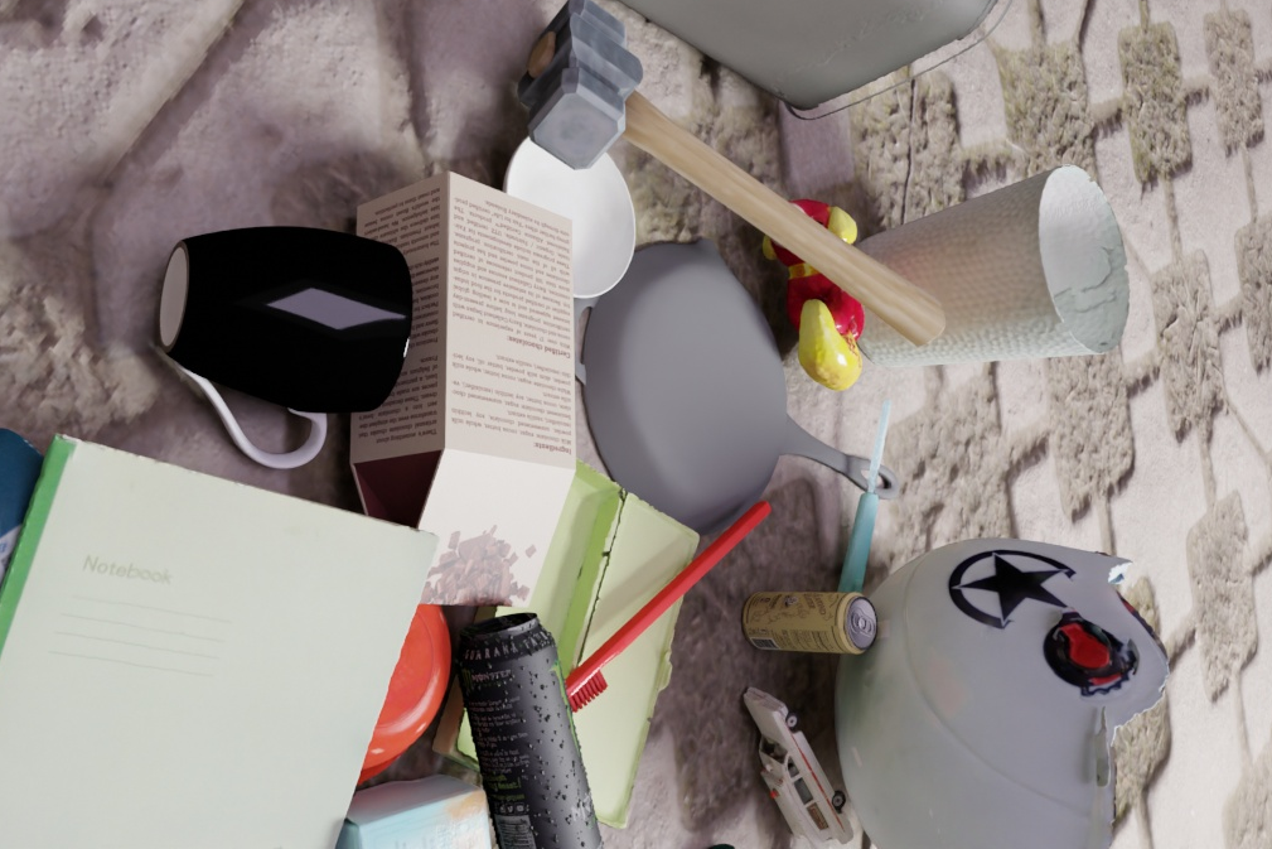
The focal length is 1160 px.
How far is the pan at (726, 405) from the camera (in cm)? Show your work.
Edge pixels: (682, 243), (859, 487)
Real size across the view ~ 20.7 cm
Size in pixels = sqrt((859 - 682)**2 + (487 - 243)**2) = 301 px
Distance = focal length * real size / size in pixels = 1160 * 20.7 / 301 = 79.8 cm
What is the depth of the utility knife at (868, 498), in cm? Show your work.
Edge pixels: (888, 400), (849, 592)
Real size across the view ~ 14.3 cm
Size in pixels = sqrt((888 - 849)**2 + (592 - 400)**2) = 196 px
Distance = focal length * real size / size in pixels = 1160 * 14.3 / 196 = 84.6 cm
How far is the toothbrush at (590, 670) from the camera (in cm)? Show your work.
Edge pixels: (568, 700), (770, 511)
Real size across the view ~ 16.5 cm
Size in pixels = sqrt((770 - 568)**2 + (700 - 511)**2) = 277 px
Distance = focal length * real size / size in pixels = 1160 * 16.5 / 277 = 69.1 cm
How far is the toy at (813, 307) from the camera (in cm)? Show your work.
Edge pixels: (808, 199), (821, 386)
Real size across the view ~ 13.2 cm
Size in pixels = sqrt((821 - 808)**2 + (386 - 199)**2) = 187 px
Distance = focal length * real size / size in pixels = 1160 * 13.2 / 187 = 81.9 cm
